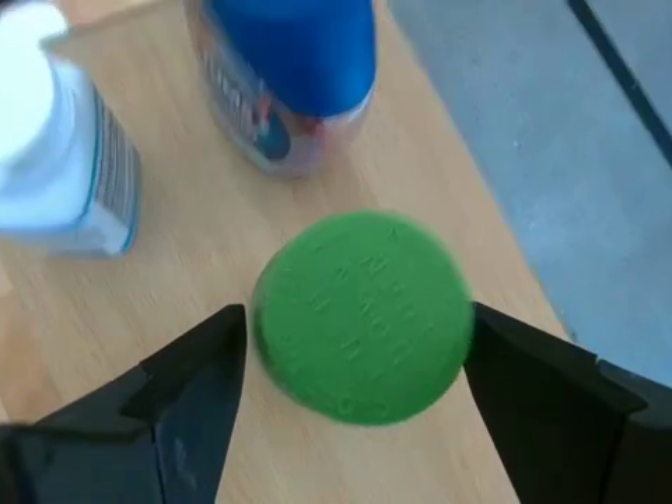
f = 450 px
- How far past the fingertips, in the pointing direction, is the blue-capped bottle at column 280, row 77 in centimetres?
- about 3.4 centimetres
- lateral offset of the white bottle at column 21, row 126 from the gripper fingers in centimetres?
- left: 7.5 centimetres
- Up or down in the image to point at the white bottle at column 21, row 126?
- up
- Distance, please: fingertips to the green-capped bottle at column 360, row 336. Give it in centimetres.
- about 2.2 centimetres
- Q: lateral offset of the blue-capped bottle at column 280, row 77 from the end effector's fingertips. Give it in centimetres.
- left: 1.9 centimetres
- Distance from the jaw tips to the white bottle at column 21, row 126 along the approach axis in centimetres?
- about 0.7 centimetres
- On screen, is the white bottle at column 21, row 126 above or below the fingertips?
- above
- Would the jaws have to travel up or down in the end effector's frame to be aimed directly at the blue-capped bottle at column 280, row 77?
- up
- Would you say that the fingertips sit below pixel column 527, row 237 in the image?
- yes
